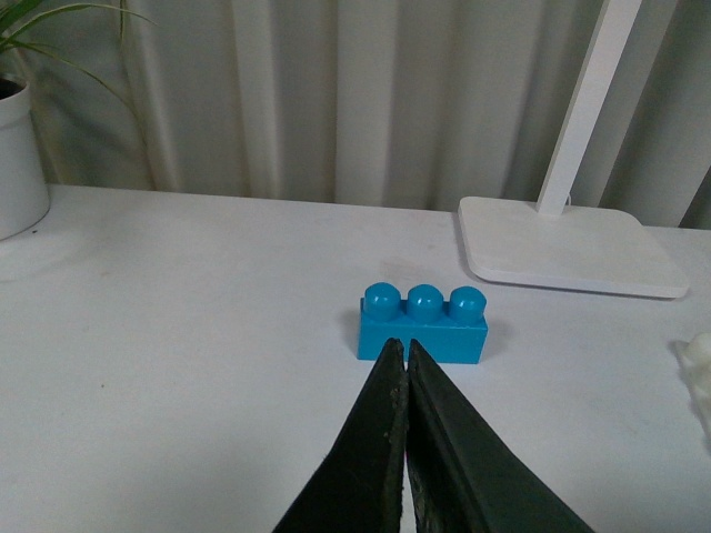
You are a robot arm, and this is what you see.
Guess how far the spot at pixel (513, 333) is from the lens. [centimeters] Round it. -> 40 cm
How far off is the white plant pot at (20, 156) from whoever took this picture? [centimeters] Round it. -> 47 cm
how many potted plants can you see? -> Just one
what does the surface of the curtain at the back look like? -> It hangs in soft vertical folds with no printed pattern.
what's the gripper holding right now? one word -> Nothing
